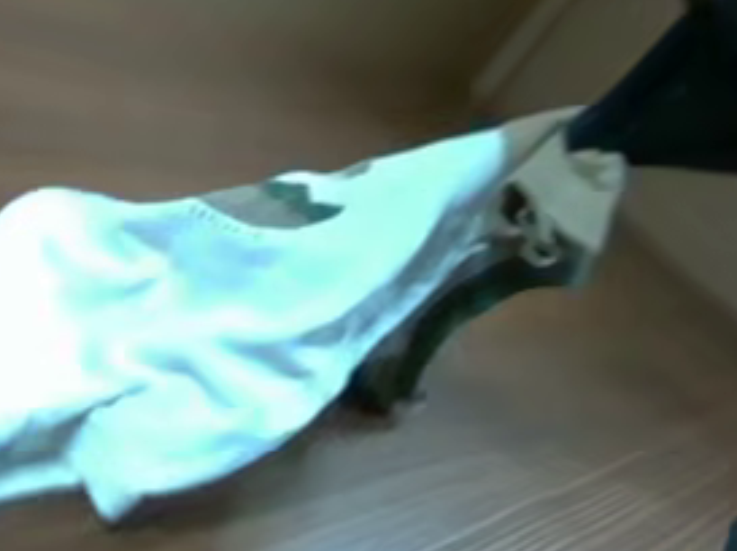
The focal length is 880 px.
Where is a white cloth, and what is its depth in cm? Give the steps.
Pixel: (125, 338)
Endpoints: (44, 189), (112, 520)
Size in pixels = √((112 - 44)² + (520 - 189)²) = 338 px
Real size ≈ 13.3 cm
Distance = focal length · real size / size in pixels = 880 · 13.3 / 338 = 34.6 cm
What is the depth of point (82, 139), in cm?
49.4
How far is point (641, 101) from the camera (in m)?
0.336
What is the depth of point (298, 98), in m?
0.719
